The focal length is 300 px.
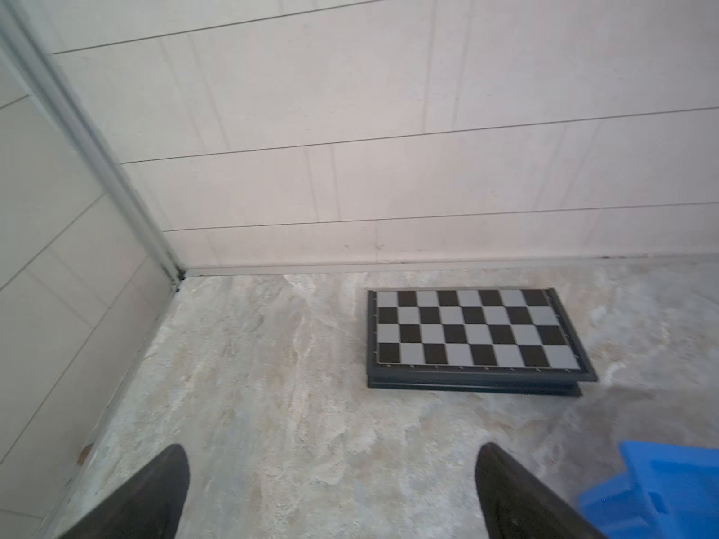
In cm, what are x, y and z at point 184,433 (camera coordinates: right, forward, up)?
(-22.0, 35.6, -19.2)

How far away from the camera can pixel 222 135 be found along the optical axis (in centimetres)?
40.4

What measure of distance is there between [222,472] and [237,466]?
1.8 centimetres

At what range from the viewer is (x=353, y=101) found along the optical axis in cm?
37.5

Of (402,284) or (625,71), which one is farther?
(402,284)

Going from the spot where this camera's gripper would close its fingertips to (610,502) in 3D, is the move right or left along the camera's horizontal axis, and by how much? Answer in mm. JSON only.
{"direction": "right", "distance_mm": 207}

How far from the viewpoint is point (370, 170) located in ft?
1.43

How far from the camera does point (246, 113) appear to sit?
386mm

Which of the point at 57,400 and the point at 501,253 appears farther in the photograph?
the point at 501,253

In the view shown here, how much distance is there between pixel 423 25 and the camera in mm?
326

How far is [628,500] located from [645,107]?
381 millimetres

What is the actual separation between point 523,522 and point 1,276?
19.62 inches

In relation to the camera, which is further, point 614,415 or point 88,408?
point 88,408

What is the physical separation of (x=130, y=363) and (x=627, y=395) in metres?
0.69

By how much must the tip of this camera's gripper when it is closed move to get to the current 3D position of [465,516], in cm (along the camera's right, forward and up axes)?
(10.9, 20.1, -17.0)

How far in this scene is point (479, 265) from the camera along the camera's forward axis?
0.51m

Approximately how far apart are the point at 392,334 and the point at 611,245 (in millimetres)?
382

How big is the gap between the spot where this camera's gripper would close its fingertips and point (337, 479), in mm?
276

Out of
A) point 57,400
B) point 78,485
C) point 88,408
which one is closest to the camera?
point 78,485

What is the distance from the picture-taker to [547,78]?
35.7cm

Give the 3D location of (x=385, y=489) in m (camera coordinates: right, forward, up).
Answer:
(0.026, 0.310, -0.214)

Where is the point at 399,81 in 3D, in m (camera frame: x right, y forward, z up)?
(0.045, 0.360, 0.203)

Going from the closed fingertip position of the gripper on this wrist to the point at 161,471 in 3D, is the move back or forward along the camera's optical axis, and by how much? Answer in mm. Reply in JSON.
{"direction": "back", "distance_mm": 18}

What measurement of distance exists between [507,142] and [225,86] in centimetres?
35.9

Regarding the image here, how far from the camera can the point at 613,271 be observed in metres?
0.48

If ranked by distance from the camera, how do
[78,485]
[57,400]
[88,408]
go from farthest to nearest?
[88,408]
[57,400]
[78,485]

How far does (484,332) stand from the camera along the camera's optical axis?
1.260ft
